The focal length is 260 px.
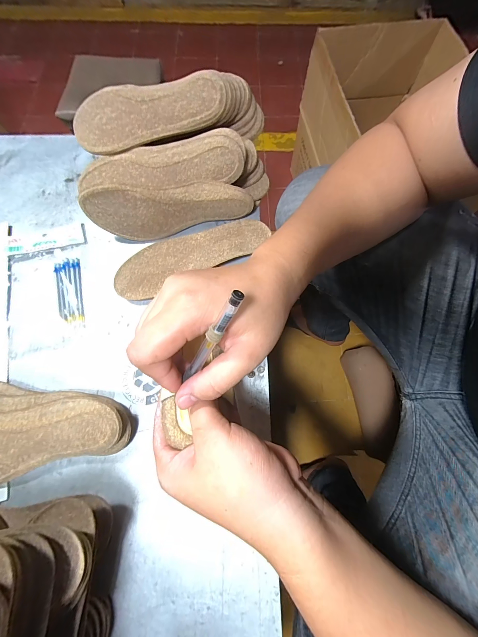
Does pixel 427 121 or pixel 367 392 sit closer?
pixel 427 121

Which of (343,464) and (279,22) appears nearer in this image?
(343,464)

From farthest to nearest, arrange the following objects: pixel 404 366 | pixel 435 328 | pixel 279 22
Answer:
pixel 279 22, pixel 404 366, pixel 435 328

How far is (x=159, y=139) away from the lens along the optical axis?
1.258ft

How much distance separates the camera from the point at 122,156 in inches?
14.93

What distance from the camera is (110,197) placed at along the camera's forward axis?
369 mm

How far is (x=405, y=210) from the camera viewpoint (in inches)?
10.52

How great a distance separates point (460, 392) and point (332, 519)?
0.272 m

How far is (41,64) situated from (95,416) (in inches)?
66.99

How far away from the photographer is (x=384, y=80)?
2.568 ft

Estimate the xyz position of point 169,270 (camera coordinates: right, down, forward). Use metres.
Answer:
(-0.103, -0.073, 0.407)

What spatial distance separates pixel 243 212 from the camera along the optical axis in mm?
412

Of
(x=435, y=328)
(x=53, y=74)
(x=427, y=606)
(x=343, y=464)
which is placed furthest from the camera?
(x=53, y=74)

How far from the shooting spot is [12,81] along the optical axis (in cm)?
126.6

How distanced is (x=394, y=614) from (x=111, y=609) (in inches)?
11.26

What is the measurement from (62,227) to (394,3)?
7.387 feet

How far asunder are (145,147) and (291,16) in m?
1.879

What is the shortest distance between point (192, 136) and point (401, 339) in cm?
43.1

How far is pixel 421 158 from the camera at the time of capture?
0.244 metres

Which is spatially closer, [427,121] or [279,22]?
[427,121]

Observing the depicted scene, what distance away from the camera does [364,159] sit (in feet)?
0.862

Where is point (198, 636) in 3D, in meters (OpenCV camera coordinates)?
(-0.040, 0.330, 0.276)

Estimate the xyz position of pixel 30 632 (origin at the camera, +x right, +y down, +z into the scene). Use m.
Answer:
(-0.145, 0.221, 0.198)
